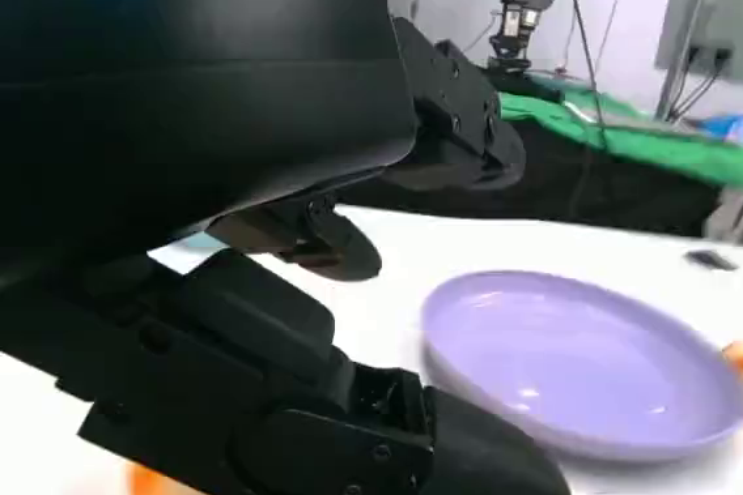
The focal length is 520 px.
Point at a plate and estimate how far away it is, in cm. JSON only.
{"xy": [603, 376], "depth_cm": 33.4}
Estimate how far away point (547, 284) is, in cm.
40.6
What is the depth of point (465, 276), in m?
0.383
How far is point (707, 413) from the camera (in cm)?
29.6
